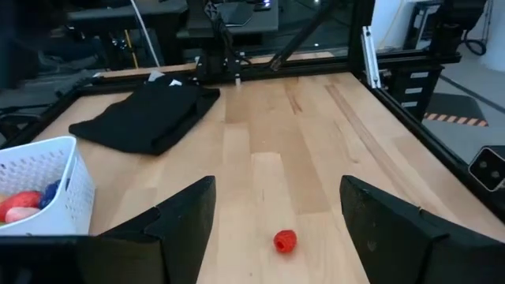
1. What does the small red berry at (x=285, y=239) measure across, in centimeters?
The estimated width of the small red berry at (x=285, y=239) is 2.3 cm.
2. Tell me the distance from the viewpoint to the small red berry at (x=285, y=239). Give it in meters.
The distance between the lens and the small red berry at (x=285, y=239) is 0.271 m.
